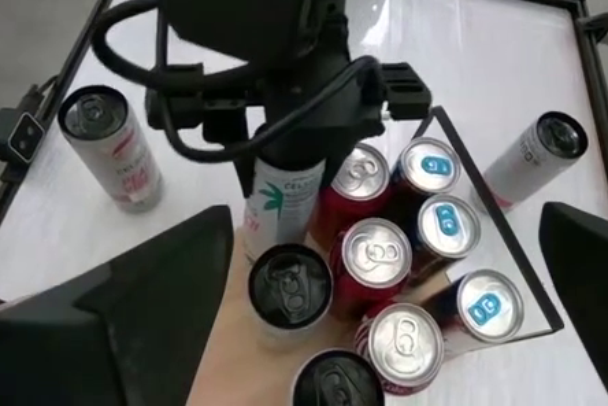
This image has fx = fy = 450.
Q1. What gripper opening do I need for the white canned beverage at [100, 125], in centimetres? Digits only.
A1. 5.3

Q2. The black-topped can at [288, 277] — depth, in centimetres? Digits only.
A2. 28.9

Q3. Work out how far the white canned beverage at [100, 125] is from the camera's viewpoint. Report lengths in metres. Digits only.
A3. 0.365

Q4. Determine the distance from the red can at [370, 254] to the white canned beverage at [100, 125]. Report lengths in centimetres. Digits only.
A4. 24.2

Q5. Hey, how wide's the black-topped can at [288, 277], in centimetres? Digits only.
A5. 5.3

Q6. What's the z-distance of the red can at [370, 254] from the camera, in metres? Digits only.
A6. 0.337

